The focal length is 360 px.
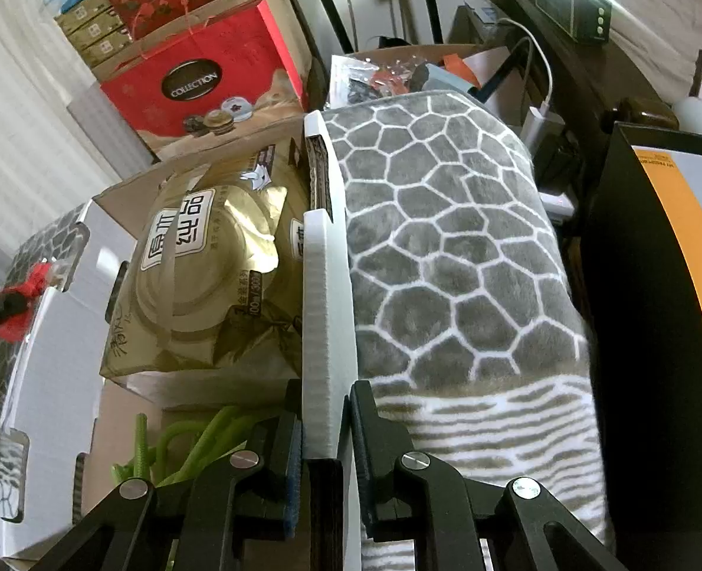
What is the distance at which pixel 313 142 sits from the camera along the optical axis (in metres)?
0.175

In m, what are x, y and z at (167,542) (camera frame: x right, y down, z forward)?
(-0.039, 0.056, 0.057)

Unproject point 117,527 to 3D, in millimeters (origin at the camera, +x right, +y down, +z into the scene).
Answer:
(-44, 47, 48)

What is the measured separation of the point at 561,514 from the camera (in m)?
0.055

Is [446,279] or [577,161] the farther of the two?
[577,161]

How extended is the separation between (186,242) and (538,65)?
0.622 meters

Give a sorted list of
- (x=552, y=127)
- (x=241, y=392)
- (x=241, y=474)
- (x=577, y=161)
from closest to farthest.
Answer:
(x=241, y=474) → (x=241, y=392) → (x=577, y=161) → (x=552, y=127)

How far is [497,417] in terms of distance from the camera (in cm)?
14.3

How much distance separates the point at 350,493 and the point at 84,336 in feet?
0.658

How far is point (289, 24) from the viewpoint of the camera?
631mm

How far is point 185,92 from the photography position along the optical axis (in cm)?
53.3

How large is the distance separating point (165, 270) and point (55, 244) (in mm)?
328

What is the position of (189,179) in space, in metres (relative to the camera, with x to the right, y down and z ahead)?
(-0.085, -0.057, 0.174)

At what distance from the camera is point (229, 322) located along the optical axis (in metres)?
0.129

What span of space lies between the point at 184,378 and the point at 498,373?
13.7cm

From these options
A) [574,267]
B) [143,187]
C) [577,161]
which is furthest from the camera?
[577,161]

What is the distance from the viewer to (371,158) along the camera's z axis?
247 mm

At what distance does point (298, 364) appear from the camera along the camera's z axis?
0.465 feet

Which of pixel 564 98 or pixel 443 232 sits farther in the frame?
pixel 564 98

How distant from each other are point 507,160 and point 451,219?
2.76 inches

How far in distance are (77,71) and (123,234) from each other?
0.607m

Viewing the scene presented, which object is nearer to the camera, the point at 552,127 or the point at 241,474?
the point at 241,474

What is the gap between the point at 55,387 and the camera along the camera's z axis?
0.158 metres
